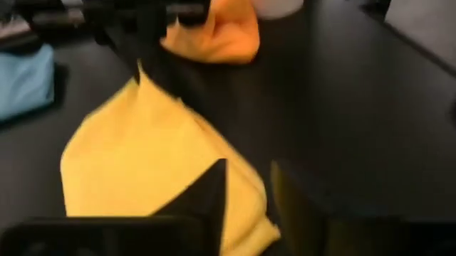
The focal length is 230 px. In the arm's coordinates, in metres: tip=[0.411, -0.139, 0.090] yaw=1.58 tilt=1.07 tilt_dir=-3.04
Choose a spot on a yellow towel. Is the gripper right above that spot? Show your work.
Yellow towel: pixel (144, 146)
Going straight down, the gripper lands at: (263, 229)
Error right in the image ≈ -0.114 m
Error up in the image ≈ 0.088 m
Image right, in the arm's axes = (cos(yaw), sin(yaw)) = (cos(1.58), sin(1.58)) = (-0.009, 1.000)
Image up, in the arm's axes = (-sin(yaw), cos(yaw)) = (-1.000, -0.009)
Move = error right × image right + error up × image up = -0.114 × (-0.009, 1.000) + 0.088 × (-1.000, -0.009) = (-0.087, -0.115) m
Target = tip + move = (0.411, -0.139) + (-0.087, -0.115) = (0.324, -0.254) m
Length of the move = √((-0.087)² + (-0.115)²) = 0.144 m
Lined up (within 0.02 m)? 0.144 ≥ 0.02, so no
